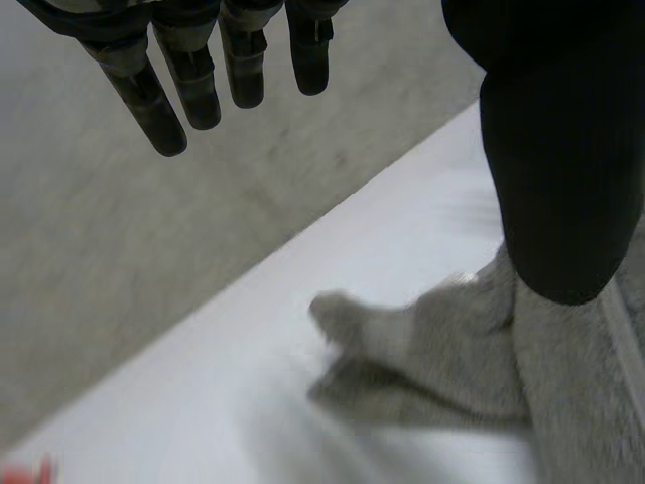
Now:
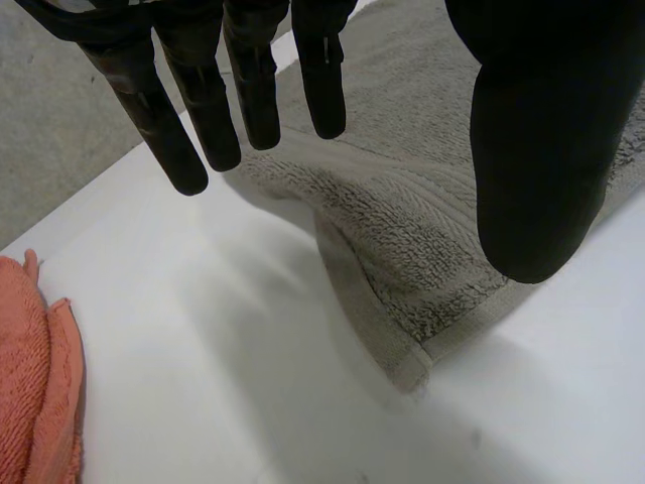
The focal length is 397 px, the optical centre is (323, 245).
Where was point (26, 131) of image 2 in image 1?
[73, 323]
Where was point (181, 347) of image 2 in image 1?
out of view
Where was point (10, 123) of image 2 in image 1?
[61, 317]
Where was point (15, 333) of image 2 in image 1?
out of view
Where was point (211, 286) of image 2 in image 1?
out of view
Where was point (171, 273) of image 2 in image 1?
out of view
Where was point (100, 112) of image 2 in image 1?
[137, 303]
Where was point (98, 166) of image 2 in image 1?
[128, 349]
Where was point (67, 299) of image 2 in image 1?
out of view
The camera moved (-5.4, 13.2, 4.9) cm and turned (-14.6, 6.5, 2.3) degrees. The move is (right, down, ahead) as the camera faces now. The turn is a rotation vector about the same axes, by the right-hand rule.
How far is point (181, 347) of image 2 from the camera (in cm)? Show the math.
Same point in image 1: out of view, so can't triangulate
Depth ≈ 24.2 cm
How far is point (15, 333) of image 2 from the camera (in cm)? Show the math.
Same point in image 1: out of view, so can't triangulate
Depth ≈ 27.0 cm
